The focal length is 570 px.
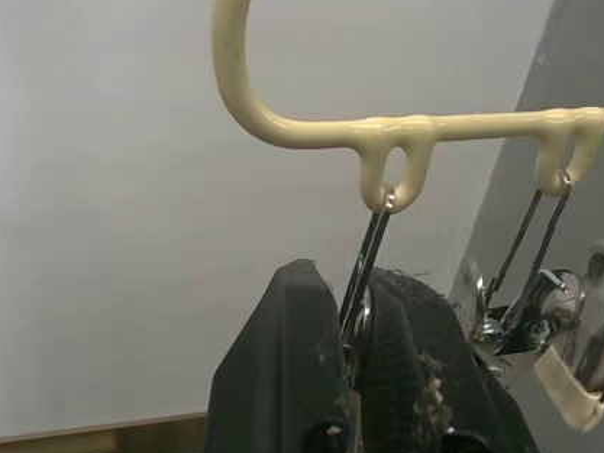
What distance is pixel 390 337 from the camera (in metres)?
0.080

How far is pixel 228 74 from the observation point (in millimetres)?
94

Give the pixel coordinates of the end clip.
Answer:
(365, 265)

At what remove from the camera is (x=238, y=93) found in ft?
0.315

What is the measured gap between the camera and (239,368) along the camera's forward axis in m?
0.072

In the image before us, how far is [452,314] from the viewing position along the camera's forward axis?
0.263ft

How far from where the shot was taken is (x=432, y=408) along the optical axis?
0.065 m

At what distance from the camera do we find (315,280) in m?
0.086

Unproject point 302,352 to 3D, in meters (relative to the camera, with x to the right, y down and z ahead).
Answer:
(0.000, 0.016, 0.070)

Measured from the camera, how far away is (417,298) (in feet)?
0.272
